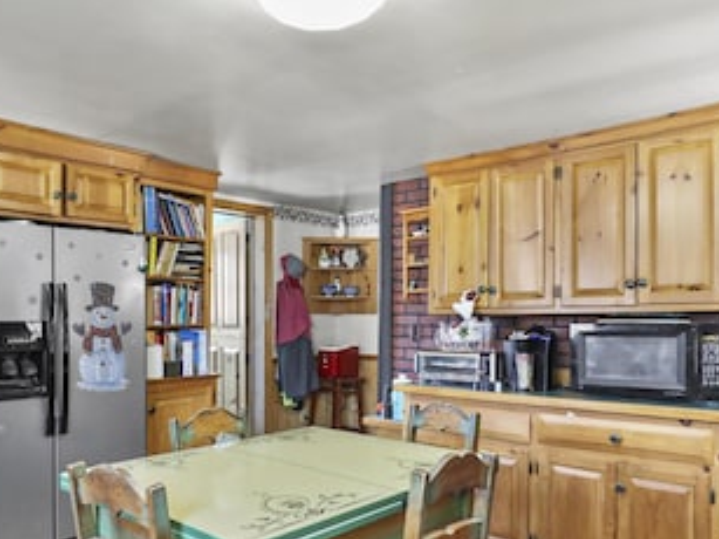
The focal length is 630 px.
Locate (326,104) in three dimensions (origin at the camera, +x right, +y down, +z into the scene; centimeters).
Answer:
(-18, -79, 316)

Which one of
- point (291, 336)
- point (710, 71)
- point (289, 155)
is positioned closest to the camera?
point (710, 71)

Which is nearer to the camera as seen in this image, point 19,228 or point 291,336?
point 19,228

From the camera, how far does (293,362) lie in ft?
17.8

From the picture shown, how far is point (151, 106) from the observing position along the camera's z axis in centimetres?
311

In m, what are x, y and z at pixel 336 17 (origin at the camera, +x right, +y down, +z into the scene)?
(-0.08, -0.72, 1.91)

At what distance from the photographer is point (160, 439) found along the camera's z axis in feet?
12.8

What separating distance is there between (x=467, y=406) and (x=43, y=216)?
2581 millimetres

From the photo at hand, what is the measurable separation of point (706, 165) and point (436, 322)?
5.96 ft

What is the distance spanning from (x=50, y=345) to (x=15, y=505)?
0.85m

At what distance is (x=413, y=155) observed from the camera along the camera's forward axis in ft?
13.3

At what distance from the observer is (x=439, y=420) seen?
273cm

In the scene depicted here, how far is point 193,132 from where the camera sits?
354cm

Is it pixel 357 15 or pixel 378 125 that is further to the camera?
pixel 378 125

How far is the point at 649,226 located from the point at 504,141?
36.2 inches

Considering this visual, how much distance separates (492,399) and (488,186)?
1284 millimetres

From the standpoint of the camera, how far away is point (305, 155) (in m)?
4.09

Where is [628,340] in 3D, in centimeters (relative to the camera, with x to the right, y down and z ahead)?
(129, 36, 317)

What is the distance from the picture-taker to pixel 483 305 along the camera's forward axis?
3.81 m

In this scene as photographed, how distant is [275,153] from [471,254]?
1.38 metres

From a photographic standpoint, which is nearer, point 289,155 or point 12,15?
point 12,15

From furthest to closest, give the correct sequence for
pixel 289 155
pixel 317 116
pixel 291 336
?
pixel 291 336 > pixel 289 155 > pixel 317 116

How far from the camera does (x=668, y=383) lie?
119 inches
